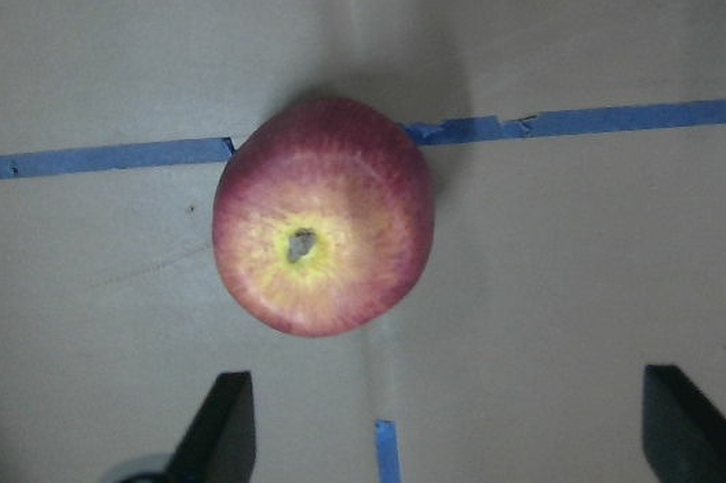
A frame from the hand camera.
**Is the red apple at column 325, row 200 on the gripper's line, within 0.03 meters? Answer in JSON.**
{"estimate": false}

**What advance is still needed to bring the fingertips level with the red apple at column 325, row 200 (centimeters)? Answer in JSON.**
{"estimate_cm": 3.3}

